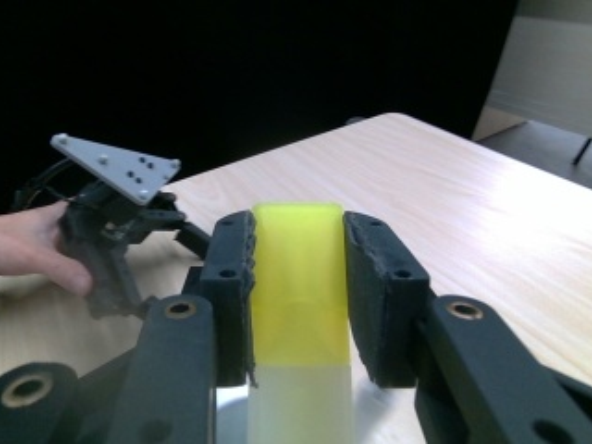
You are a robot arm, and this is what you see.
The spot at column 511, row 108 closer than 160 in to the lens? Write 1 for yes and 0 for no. 1
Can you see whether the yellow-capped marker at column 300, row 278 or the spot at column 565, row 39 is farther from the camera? The spot at column 565, row 39
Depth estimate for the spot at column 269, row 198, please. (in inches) 19.0 in
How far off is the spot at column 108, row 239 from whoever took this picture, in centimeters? 29.6 cm
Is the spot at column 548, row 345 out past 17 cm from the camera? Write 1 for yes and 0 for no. 1
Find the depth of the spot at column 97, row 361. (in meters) 0.304 m
